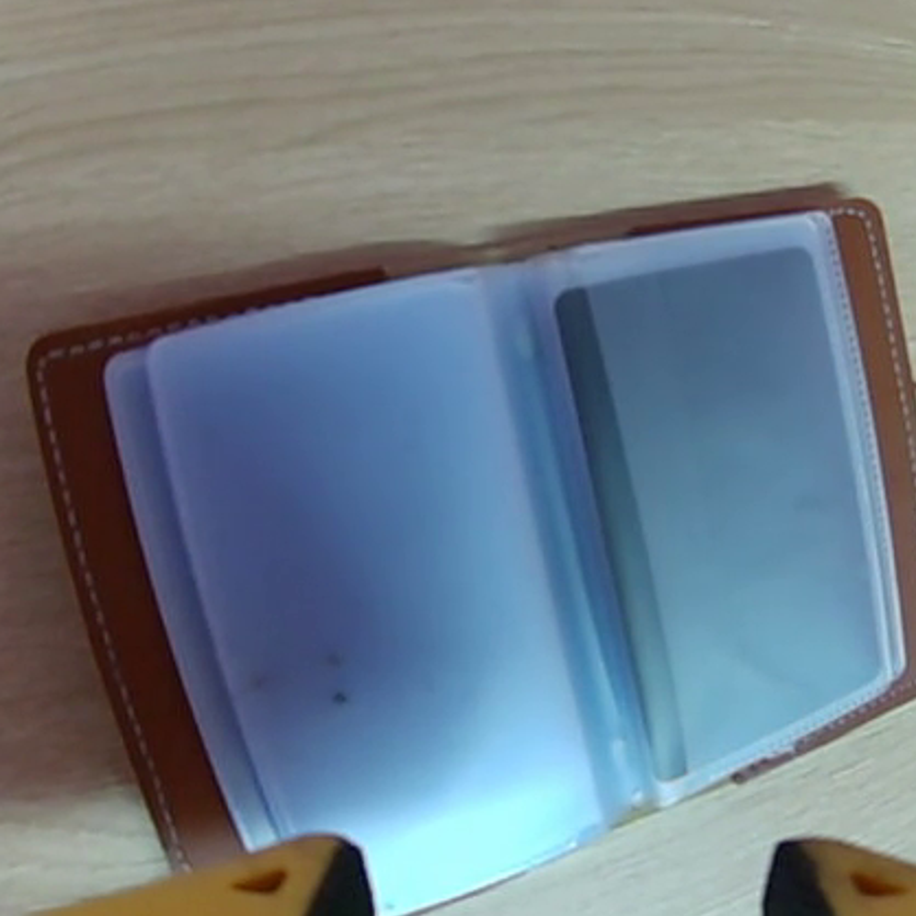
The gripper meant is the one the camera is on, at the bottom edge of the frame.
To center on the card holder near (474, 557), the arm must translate left.
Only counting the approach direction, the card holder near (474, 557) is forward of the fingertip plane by 5.6 cm.
